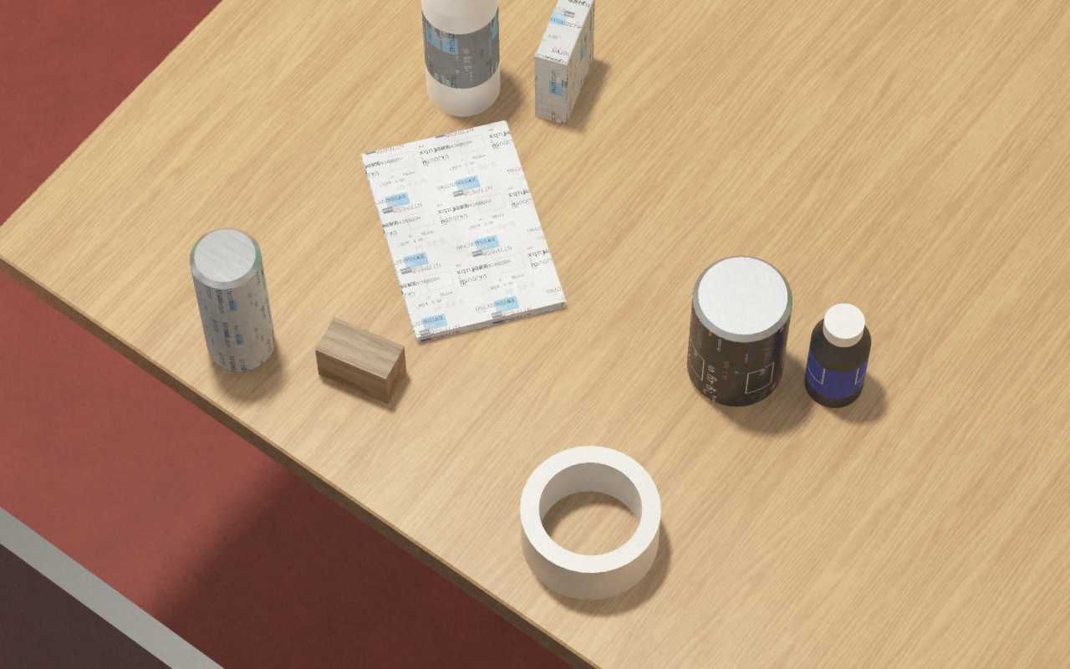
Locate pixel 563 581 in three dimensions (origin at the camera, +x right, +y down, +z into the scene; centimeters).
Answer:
(2.1, 18.1, 214.9)

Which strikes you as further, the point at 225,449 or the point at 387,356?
the point at 225,449

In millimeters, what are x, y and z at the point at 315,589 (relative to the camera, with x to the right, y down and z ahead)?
(-219, 254, 2934)

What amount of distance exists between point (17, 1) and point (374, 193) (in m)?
1.092

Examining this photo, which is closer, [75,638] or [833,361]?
[75,638]

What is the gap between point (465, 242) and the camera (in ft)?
7.574

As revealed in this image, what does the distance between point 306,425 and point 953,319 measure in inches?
20.01

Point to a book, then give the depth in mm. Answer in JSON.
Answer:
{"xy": [462, 232], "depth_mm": 2313}

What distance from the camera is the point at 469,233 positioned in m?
2.312

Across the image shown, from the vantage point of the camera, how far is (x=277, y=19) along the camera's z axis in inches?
95.51

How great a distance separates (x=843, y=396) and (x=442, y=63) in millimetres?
413

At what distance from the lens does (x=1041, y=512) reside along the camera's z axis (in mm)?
2202

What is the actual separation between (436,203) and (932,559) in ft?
1.584

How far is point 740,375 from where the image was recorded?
2.198m

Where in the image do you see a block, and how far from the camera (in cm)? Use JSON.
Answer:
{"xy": [360, 360], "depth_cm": 222.2}

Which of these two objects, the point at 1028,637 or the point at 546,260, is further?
the point at 546,260

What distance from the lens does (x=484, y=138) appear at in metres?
2.356

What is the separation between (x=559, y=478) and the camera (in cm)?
217.7

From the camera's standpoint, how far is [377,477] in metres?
2.218
